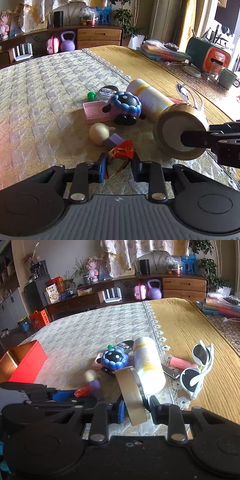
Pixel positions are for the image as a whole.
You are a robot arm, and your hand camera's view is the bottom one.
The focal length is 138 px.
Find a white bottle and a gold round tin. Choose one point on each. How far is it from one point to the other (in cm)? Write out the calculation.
White bottle: pixel (147, 363), depth ≈ 20.7 cm
Gold round tin: pixel (131, 395), depth ≈ 12.3 cm
Gap in the image plane ≈ 3.6 cm
Depth gap = 20.7 - 12.3 = 8.4 cm
Distance = √(gap in the image plane² + depth gap²) = √(3.6² + 8.4²) = 9.1 cm
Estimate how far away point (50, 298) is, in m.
1.76
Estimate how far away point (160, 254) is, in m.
1.32
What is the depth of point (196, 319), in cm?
39.7
